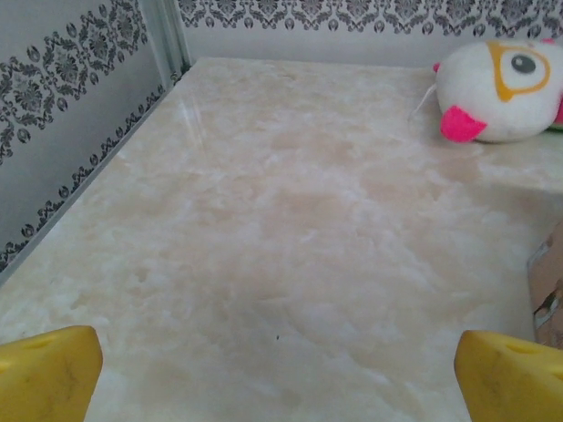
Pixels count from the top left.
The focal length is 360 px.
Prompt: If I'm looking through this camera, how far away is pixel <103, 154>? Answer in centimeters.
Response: roughly 45.8 cm

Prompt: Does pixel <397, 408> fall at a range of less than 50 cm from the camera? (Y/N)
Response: Y

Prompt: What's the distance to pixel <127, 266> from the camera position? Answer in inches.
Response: roughly 11.2 in

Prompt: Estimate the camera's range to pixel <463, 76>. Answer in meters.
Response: roughly 0.327 m

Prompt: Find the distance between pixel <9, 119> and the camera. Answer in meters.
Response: roughly 0.335 m

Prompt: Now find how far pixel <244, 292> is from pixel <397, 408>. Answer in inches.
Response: roughly 4.9 in

